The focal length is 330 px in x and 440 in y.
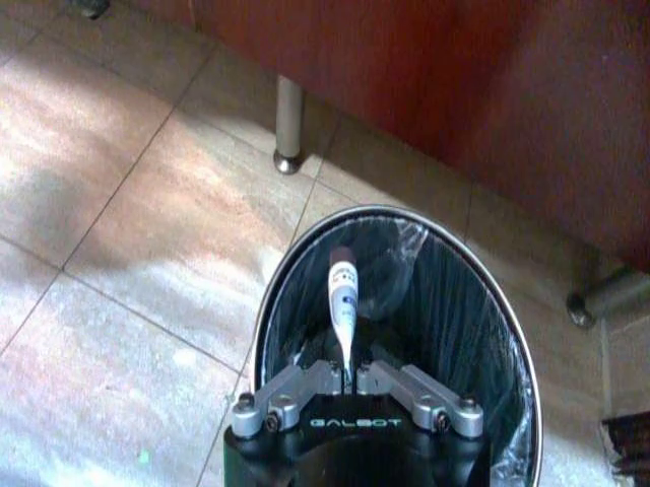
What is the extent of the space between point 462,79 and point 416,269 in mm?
168

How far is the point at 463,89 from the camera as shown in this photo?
0.372 m

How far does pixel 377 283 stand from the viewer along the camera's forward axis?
36.5 centimetres

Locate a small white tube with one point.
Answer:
[343,304]

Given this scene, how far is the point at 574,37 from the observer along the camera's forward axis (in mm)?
302

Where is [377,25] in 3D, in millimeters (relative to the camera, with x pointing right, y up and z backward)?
(55, 184, -361)

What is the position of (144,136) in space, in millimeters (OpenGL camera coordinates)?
(-341, 158, -616)

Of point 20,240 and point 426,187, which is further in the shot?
point 426,187

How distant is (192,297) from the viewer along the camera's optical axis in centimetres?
52.1

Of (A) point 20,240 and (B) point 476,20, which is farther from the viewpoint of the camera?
(A) point 20,240

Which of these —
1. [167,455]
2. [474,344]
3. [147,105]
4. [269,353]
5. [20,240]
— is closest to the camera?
[269,353]

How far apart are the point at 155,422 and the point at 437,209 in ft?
1.832

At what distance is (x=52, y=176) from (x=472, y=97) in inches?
25.82

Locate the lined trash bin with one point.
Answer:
(504, 304)

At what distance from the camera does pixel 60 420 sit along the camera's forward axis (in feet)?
1.424

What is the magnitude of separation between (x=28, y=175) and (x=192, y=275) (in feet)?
1.005

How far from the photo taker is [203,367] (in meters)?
0.487

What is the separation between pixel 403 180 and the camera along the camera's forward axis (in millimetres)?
677

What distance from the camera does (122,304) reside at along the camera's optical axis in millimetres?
500
